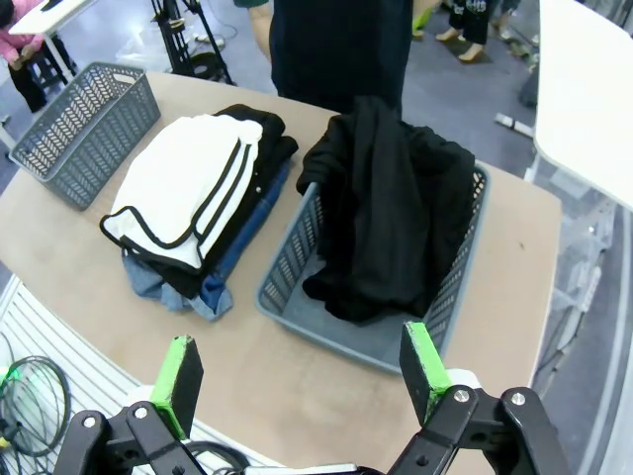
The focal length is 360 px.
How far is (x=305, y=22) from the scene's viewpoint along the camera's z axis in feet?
2.19

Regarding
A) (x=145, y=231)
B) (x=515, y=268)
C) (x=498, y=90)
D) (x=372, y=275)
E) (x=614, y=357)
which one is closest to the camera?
(x=372, y=275)

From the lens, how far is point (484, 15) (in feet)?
5.94

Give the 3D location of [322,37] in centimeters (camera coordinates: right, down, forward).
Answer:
(1.4, -44.9, 68.5)

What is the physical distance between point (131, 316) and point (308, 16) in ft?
2.21

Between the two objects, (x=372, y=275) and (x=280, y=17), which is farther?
(x=280, y=17)

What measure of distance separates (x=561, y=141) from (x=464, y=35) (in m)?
1.86

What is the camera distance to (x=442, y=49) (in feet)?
6.92

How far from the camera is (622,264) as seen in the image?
1408mm

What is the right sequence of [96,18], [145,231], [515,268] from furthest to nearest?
[96,18]
[515,268]
[145,231]

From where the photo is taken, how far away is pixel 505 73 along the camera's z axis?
198.9 centimetres

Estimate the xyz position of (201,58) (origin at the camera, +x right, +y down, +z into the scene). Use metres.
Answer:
(-0.762, -1.237, 2.076)

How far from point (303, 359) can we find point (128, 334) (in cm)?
28.4

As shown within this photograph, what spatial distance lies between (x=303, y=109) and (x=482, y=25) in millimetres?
2015

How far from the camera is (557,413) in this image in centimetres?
117.3

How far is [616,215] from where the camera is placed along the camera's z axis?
152.9cm

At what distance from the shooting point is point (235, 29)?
2270mm

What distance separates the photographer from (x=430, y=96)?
189.6 centimetres

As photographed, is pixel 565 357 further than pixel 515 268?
Yes

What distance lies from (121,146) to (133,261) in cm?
27.3

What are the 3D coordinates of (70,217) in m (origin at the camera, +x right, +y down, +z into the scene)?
(-0.501, -0.059, 0.613)

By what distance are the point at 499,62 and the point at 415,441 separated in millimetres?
2682

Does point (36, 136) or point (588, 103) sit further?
point (588, 103)
